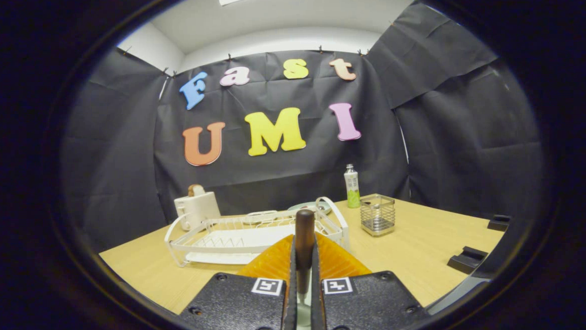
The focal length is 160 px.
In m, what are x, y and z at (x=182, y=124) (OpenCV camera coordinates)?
(-0.777, -0.331, 0.902)

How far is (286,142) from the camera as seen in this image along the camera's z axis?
0.941 meters

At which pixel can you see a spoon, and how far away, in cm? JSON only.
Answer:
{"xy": [304, 226], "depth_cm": 11.1}

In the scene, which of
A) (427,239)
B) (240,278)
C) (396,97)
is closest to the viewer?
(240,278)

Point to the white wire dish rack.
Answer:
[230, 237]

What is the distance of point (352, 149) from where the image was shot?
945mm

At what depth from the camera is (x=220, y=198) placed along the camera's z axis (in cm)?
87.8

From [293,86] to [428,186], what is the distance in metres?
1.154

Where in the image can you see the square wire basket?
(377, 215)

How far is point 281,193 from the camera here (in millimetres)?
902

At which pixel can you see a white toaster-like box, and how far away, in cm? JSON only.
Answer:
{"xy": [197, 208], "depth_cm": 53.2}

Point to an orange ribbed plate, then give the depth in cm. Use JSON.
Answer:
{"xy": [337, 262], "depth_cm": 8.5}

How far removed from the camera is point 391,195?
0.896 m

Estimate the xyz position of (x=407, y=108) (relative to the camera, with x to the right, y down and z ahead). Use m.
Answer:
(0.755, -0.445, 0.816)

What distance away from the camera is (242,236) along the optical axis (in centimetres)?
42.6

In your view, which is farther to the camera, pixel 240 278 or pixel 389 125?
pixel 389 125

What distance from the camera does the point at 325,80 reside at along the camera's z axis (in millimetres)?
999

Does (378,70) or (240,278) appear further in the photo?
(378,70)

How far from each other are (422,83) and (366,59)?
697mm

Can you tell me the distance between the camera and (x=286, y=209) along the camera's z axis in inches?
35.13

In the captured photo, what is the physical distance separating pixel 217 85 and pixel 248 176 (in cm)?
78.6

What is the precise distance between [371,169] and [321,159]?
0.330 meters
